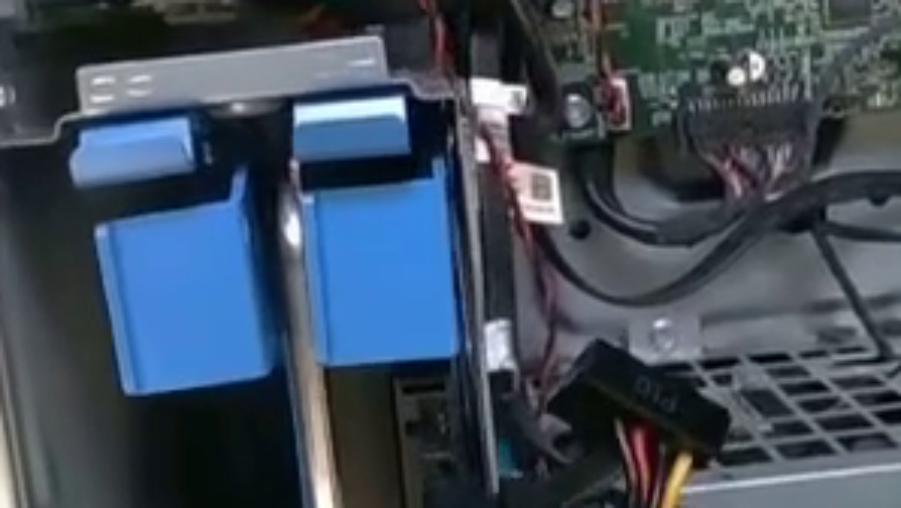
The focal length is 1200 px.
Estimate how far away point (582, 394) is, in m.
0.175
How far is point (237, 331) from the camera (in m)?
0.174
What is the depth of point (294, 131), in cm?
16.5
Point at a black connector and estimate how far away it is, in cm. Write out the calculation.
Location: (606, 382)
Edges: (567, 377), (721, 447)
Apparent span = √((721 − 567)² + (447 − 377)²) = 169 px
Actual span ≈ 2.4 cm
Depth = focal length × actual span / apparent span = 1200 × 2.4 / 169 = 17.0 cm
